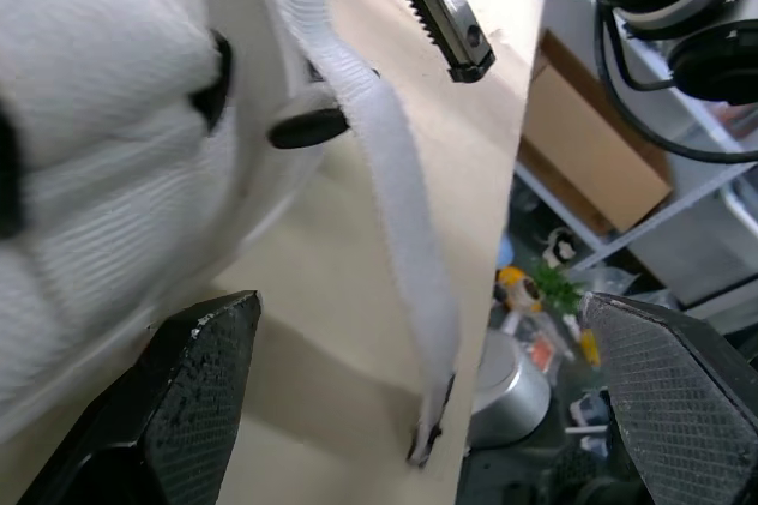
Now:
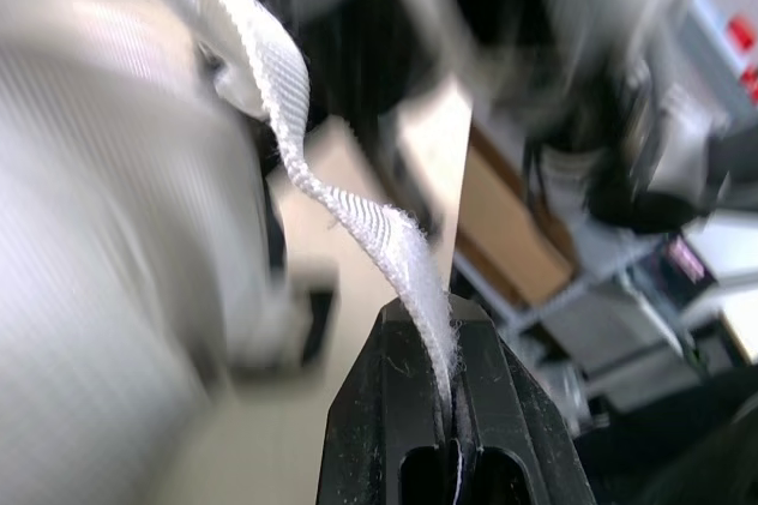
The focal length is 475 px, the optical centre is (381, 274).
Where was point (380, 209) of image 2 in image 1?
moved
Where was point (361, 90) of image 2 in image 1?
out of view
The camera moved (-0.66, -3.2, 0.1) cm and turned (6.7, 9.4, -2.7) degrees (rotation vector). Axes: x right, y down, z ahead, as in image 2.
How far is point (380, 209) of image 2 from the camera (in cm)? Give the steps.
Match in image 1: it moved, so can't triangulate
Depth ≈ 7.4 cm
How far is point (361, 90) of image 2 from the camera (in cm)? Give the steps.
Match in image 1: out of view, so can't triangulate
Depth ≈ 11.7 cm
